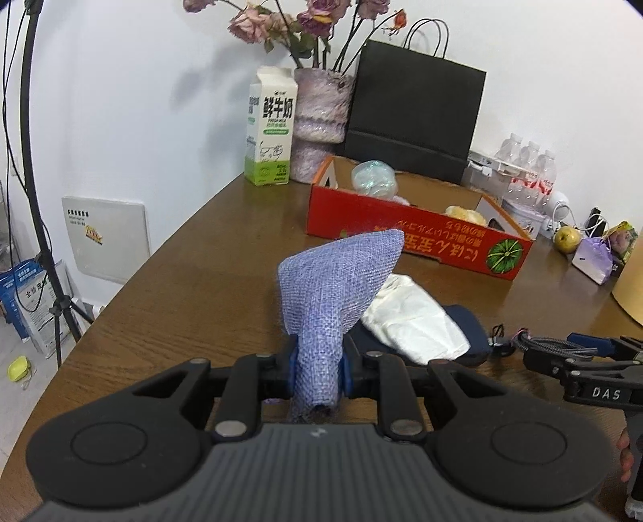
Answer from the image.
- camera-nearest of pixel 502,345 and pixel 502,138: pixel 502,345
- camera-nearest of pixel 467,133 and pixel 189,172: pixel 467,133
- camera-nearest of pixel 170,496 and pixel 252,55: pixel 170,496
- pixel 280,164 depth from viewpoint (millimetres): 550
- estimated 3D distance, pixel 502,345 to pixel 467,133 (millimetres): 449
